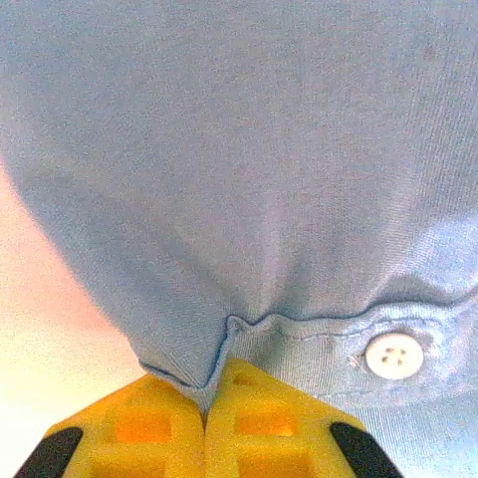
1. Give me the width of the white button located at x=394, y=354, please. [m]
Roughly 0.015 meters
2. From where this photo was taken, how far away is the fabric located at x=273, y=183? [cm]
Roughly 9.1 centimeters
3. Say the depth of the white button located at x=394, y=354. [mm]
Roughly 103 millimeters
